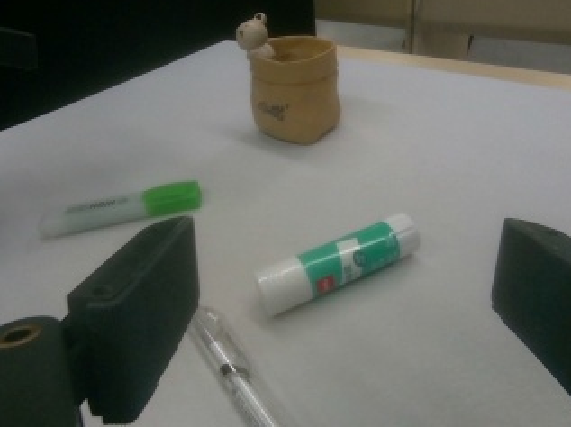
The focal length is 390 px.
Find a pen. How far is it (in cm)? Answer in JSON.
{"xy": [215, 341], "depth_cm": 20.5}
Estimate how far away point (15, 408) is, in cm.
4.7
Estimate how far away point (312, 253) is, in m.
0.22
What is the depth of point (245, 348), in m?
0.20
